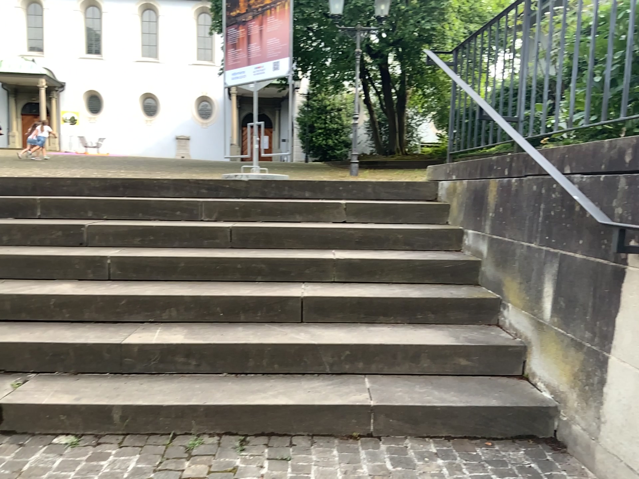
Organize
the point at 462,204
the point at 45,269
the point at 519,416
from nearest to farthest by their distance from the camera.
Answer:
1. the point at 519,416
2. the point at 45,269
3. the point at 462,204

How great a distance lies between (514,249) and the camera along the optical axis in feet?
8.44

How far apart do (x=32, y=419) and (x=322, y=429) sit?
1.17 metres

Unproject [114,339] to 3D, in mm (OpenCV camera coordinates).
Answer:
(-931, 465, 2496)

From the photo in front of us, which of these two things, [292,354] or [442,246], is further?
[442,246]

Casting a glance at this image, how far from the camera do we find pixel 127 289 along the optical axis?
2.90 m

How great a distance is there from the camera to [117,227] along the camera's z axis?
11.3 ft

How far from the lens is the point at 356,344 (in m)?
2.45

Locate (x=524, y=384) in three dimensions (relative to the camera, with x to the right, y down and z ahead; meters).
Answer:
(0.91, 0.63, 2.32)

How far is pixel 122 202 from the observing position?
3863 mm

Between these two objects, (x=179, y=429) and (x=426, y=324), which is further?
(x=426, y=324)

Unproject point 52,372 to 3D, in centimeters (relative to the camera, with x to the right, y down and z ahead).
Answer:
(-117, 59, 239)

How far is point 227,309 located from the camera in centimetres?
272

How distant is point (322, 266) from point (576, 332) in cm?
145

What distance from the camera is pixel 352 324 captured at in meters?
2.59

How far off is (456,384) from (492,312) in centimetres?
54

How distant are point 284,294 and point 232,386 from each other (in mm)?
656

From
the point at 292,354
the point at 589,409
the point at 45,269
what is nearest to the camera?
the point at 589,409

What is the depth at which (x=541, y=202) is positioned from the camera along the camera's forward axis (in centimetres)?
234

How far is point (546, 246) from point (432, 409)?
837 mm

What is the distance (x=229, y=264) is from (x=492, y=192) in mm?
1516

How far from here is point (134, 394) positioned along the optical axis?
224 cm
